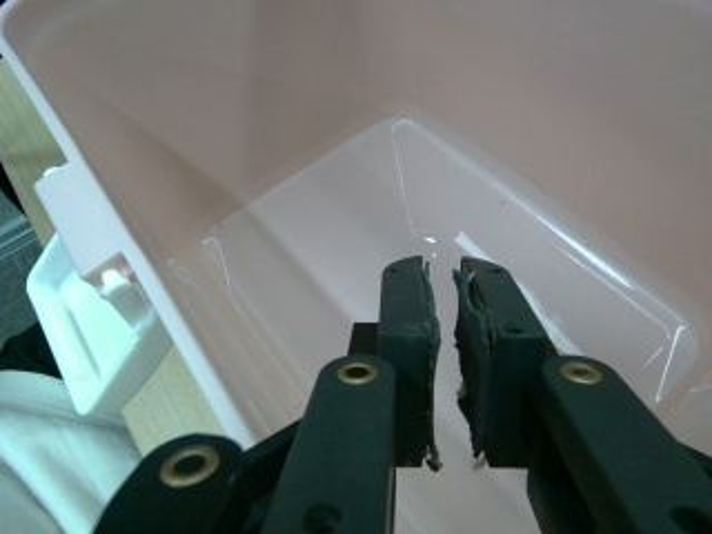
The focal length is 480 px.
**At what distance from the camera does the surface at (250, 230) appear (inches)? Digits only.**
10.2

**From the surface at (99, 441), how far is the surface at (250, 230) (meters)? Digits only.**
0.125

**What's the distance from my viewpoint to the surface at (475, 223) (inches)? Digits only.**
9.4

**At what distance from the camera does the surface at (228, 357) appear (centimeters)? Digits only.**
21.9

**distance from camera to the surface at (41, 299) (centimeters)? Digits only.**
12.4

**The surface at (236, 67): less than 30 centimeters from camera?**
Yes

